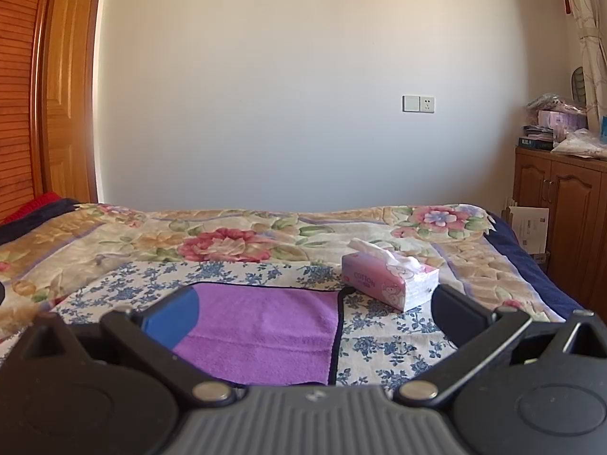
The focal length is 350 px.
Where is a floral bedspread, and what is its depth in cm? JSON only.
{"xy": [67, 255], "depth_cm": 74.9}
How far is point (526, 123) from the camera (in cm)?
175.0
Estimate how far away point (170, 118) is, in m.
1.906
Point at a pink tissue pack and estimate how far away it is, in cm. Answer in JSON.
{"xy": [392, 278], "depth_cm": 55.2}
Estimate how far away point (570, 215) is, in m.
1.250
